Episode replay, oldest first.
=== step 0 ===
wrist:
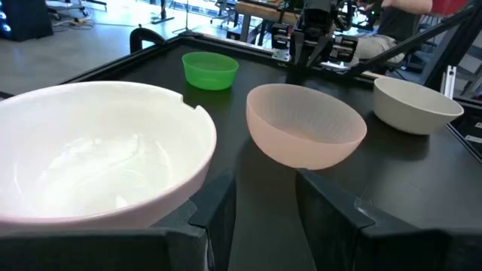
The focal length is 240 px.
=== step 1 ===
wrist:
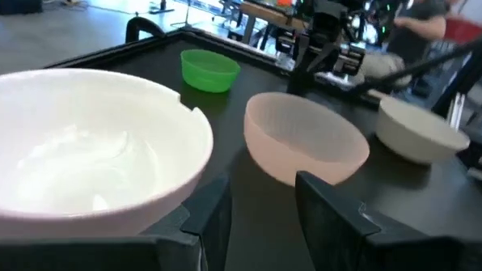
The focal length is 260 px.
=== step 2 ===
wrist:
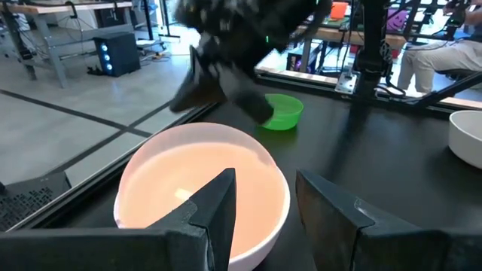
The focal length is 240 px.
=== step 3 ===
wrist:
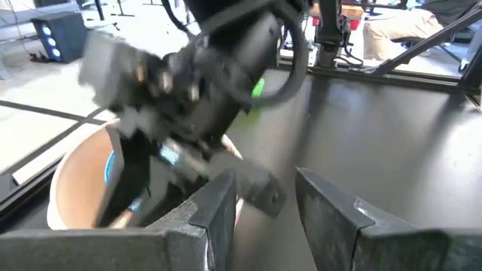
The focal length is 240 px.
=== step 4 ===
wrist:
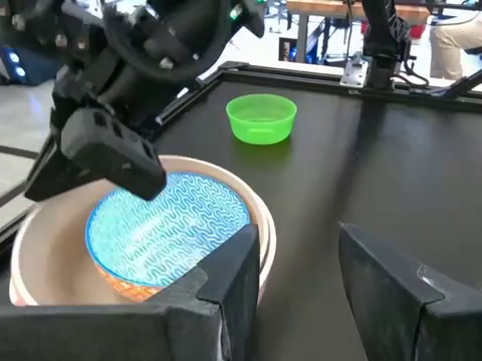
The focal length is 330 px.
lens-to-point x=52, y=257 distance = 25.0 cm
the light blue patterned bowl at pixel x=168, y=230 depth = 26.8 cm
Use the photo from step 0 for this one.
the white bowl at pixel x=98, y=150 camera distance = 26.2 cm
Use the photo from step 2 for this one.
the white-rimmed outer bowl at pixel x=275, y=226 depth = 24.2 cm
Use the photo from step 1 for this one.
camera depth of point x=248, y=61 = 75.2 cm
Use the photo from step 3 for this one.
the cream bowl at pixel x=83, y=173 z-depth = 25.3 cm
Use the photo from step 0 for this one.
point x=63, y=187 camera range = 22.8 cm
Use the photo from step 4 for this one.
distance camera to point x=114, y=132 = 17.9 cm
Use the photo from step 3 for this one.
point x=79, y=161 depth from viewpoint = 24.9 cm
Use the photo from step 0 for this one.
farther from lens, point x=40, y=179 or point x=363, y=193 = point x=363, y=193
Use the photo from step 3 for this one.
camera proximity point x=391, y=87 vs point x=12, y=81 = point x=391, y=87
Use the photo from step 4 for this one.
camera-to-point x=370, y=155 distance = 51.5 cm
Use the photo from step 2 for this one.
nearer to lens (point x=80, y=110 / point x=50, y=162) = point x=50, y=162
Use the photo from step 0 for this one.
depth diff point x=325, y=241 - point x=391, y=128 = -44.0 cm
